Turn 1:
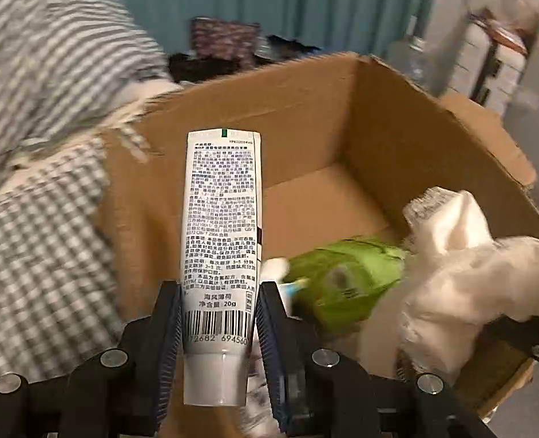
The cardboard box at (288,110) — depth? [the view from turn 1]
About 0.329 meters.

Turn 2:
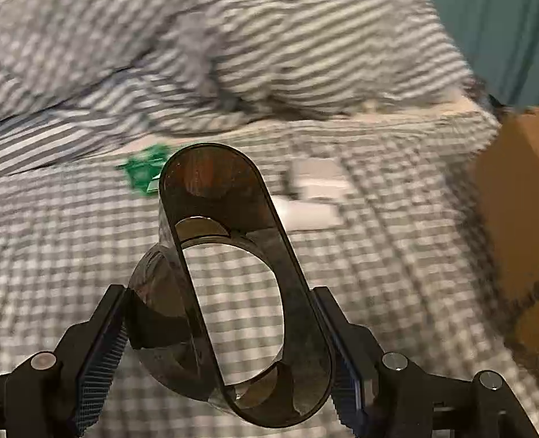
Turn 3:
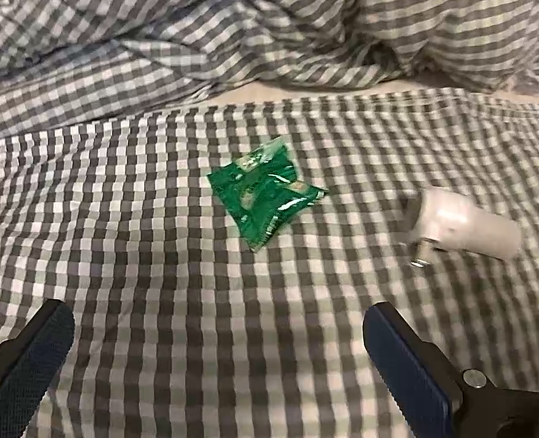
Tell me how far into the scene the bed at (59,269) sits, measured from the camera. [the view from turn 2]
About 0.331 meters.

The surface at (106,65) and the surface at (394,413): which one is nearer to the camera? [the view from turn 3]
The surface at (394,413).

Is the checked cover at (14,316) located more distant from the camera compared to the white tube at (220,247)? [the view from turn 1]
Yes.

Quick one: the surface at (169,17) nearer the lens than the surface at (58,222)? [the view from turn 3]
No.

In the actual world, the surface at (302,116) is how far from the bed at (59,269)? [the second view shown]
About 0.388 meters.

